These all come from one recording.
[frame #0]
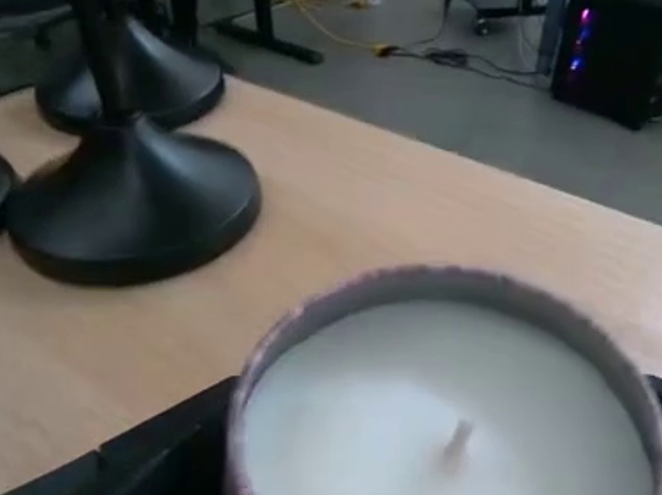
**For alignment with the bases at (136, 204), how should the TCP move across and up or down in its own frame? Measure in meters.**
0.080 m left, 0.027 m up

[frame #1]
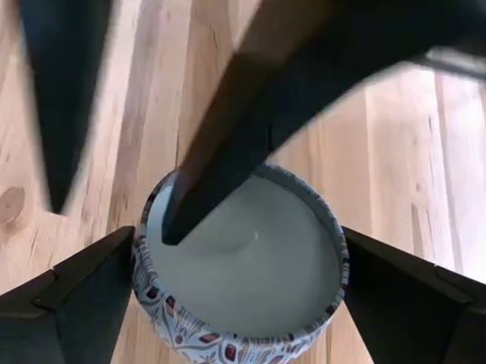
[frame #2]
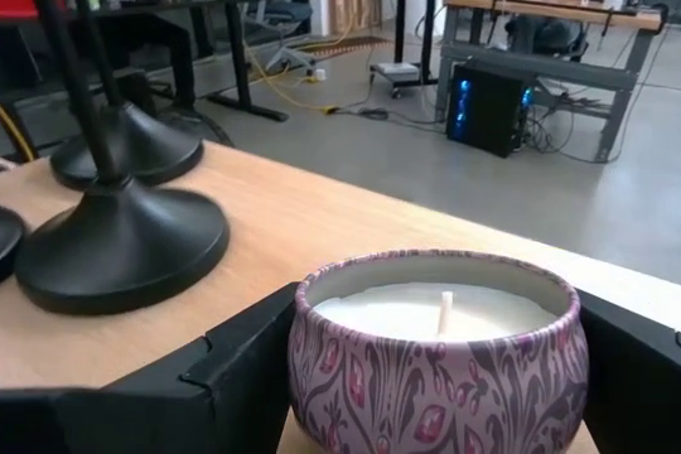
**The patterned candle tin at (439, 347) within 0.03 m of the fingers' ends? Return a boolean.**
False

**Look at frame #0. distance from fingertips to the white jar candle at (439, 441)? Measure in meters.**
0.028 m

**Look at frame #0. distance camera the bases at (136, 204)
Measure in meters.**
0.148 m

